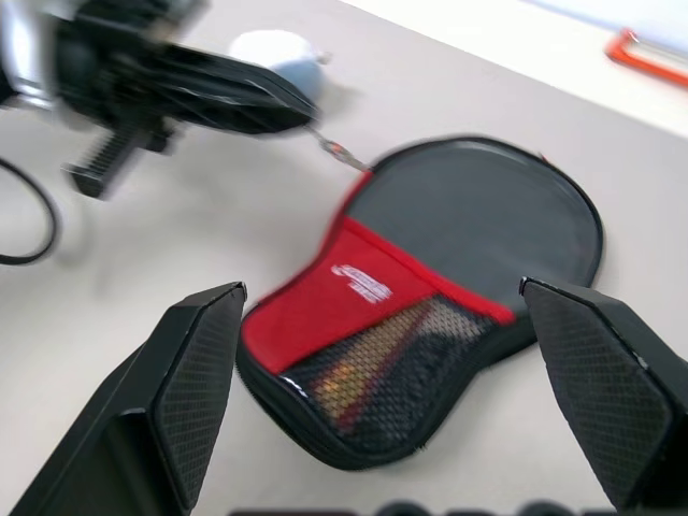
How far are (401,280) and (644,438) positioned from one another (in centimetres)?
20.3

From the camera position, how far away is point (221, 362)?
0.086 meters

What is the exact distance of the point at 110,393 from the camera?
0.063m

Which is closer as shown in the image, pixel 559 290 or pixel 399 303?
pixel 559 290

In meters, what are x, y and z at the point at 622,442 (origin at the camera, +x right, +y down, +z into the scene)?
(0.047, 0.030, 0.068)

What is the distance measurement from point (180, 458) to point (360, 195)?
262 mm

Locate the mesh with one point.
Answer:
(376, 375)

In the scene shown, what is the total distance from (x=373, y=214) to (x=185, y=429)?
247mm

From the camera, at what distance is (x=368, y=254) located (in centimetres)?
27.9

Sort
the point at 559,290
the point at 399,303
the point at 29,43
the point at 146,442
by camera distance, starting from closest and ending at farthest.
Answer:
the point at 146,442 → the point at 559,290 → the point at 29,43 → the point at 399,303

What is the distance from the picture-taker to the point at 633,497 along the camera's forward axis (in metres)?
0.066

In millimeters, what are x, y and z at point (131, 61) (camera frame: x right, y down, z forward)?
(-92, -88, 186)

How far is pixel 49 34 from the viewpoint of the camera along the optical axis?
0.182m

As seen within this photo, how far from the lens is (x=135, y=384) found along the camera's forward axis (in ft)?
0.208

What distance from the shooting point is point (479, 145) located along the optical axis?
342 millimetres

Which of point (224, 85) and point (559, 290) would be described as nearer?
point (559, 290)

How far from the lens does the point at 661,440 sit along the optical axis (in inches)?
2.39

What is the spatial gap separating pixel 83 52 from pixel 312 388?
19.5 cm
